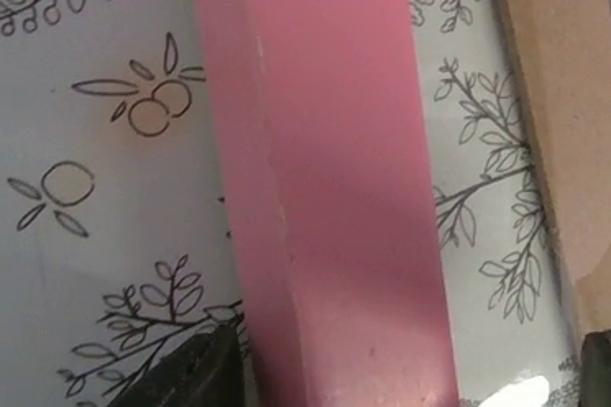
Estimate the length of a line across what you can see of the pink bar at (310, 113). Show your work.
Real size ~ 2.6 cm
Opposite edges: (215, 126), (419, 100)
Apparent size = sqrt((419 - 215)**2 + (126 - 100)**2) = 206 px
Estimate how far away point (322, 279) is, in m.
0.08
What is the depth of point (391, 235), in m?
0.09
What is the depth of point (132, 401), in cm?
7.1
